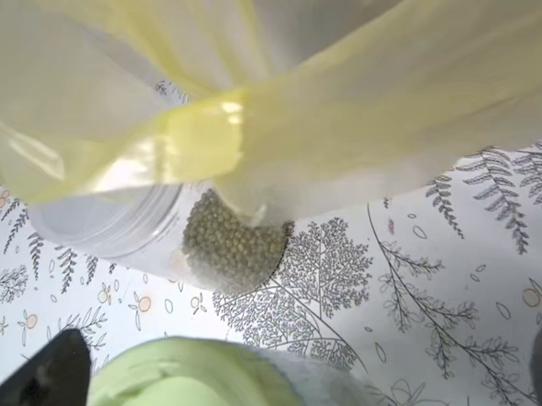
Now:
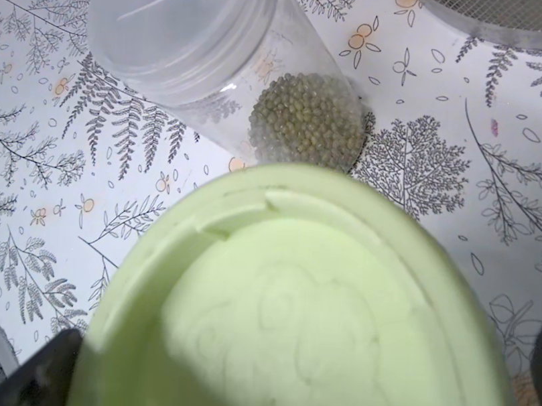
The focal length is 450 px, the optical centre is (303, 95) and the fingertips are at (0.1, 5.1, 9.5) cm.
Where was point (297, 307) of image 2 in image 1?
out of view
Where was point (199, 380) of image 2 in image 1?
out of view
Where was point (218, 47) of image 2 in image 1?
[140, 211]
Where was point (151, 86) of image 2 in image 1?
[83, 247]
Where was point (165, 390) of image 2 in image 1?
out of view
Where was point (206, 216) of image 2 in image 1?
[117, 385]
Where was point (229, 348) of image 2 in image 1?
out of view
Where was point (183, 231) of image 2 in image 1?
[100, 398]
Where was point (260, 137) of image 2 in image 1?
[191, 251]
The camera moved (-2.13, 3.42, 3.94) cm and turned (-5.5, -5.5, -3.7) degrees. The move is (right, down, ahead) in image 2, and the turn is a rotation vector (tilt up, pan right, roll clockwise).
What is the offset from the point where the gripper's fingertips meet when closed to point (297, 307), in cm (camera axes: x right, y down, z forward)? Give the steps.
Match in image 1: out of view, so can't triangulate
Estimated depth ≈ 8.3 cm
Right of the camera ≈ -0.1 cm
Down from the camera ≈ 3.7 cm
From the fingertips = (right, down, depth) − fingertips = (-0.1, 3.7, 8.3) − (0.1, 5.1, 9.5) = (-0.2, -1.4, -1.2) cm
Would the fingertips close on that exact spot? maybe
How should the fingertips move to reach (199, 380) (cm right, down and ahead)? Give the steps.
Match in image 1: out of view, so can't triangulate
Estimated depth ≈ 8.6 cm
Right of the camera ≈ -2.0 cm
Down from the camera ≈ 5.1 cm
From the fingertips = (right, down, depth) − fingertips = (-2.0, 5.1, 8.6) − (0.1, 5.1, 9.5) = (-2.1, 0.0, -0.9) cm
Would the fingertips close on that exact spot? maybe
